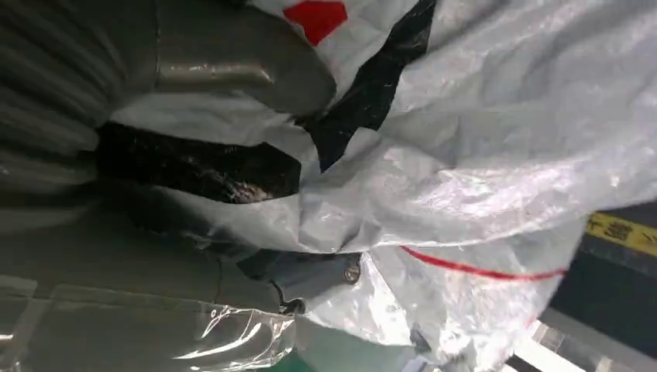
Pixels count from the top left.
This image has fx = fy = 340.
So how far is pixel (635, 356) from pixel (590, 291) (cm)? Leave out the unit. 4.1
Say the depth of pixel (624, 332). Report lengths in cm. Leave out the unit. 20.4
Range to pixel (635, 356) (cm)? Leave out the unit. 19.7
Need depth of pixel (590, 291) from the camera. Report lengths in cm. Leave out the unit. 22.4
